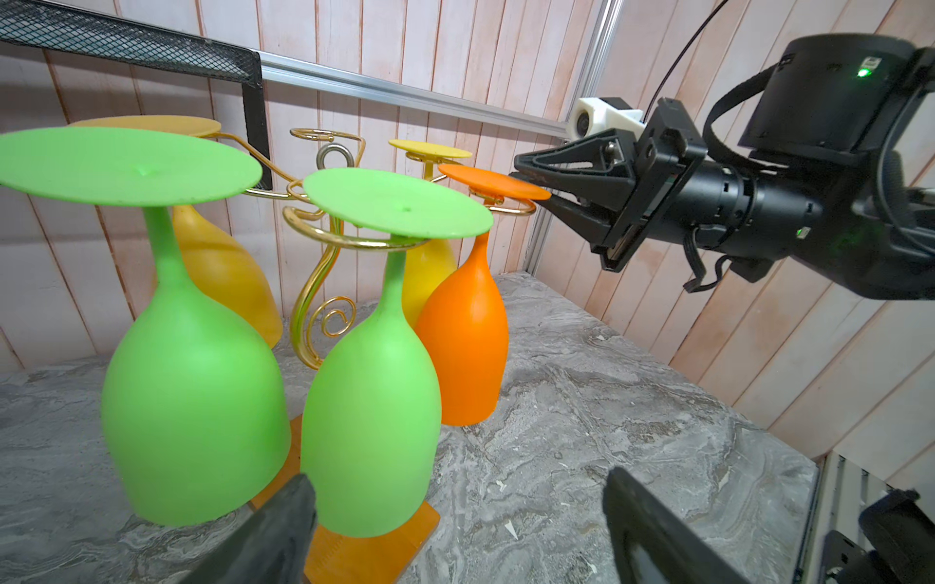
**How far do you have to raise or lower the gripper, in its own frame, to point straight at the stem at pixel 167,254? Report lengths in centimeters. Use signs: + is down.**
-4.1

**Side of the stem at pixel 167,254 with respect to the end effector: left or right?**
left

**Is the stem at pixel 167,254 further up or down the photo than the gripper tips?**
up

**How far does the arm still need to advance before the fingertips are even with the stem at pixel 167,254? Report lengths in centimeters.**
7.0

